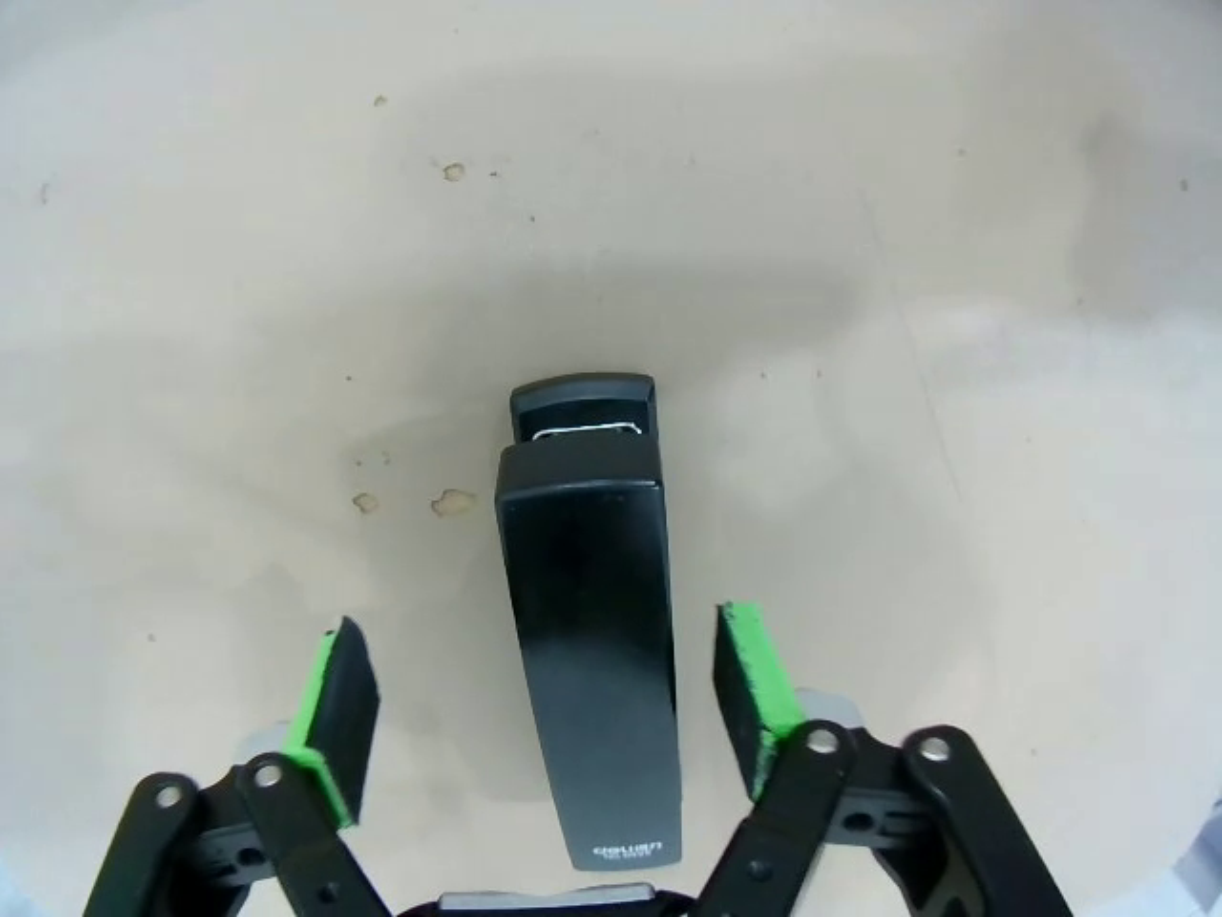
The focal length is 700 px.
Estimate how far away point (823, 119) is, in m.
0.142
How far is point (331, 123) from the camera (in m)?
0.140
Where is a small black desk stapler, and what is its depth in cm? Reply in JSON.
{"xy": [583, 631], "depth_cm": 11.7}
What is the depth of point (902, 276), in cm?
15.1
